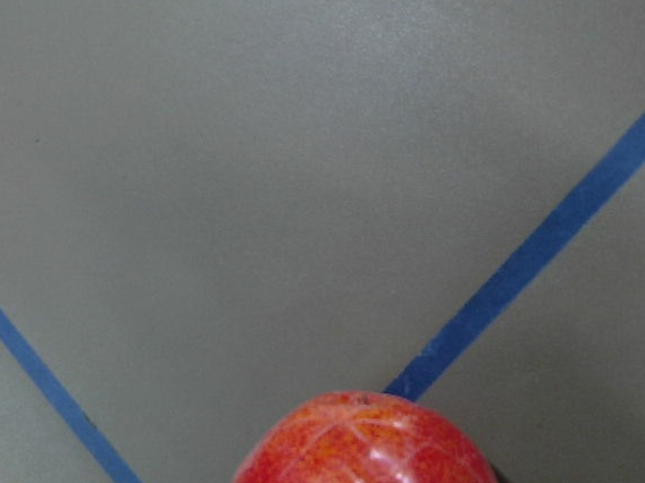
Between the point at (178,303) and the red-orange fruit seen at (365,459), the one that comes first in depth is the red-orange fruit seen at (365,459).
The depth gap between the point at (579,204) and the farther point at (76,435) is 6.0 cm.
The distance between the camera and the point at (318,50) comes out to 19.2 cm.
